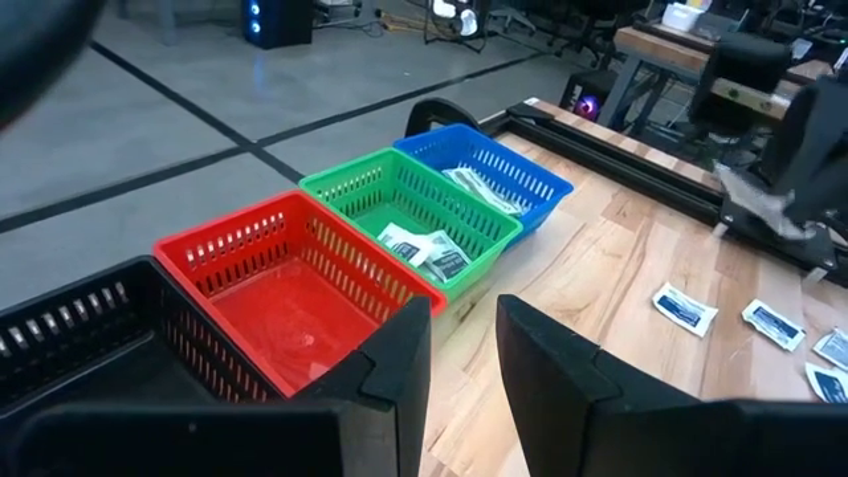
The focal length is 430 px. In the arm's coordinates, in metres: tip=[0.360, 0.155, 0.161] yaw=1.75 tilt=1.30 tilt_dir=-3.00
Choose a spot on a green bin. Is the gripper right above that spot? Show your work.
Green bin: pixel (424, 249)
Where the gripper would land: below the image
Gap right in the image ≈ 0.007 m
Gap up in the image ≈ 0.209 m
Image right, in the arm's axes = (cos(yaw), sin(yaw)) = (cos(1.75), sin(1.75)) = (-0.178, 0.984)
Image up, in the arm's axes = (-sin(yaw), cos(yaw)) = (-0.984, -0.178)
Move = gap right · image right + gap up · image up = 0.007 · (-0.178, 0.984) + 0.209 · (-0.984, -0.178) = (-0.207, -0.030) m
Target = tip + move = (0.360, 0.155) + (-0.207, -0.030) = (0.153, 0.125) m
Length of the move = √((-0.207)² + (-0.030)²) = 0.209 m
Lined up (within 0.02 m)? 0.209 ≥ 0.02, so no
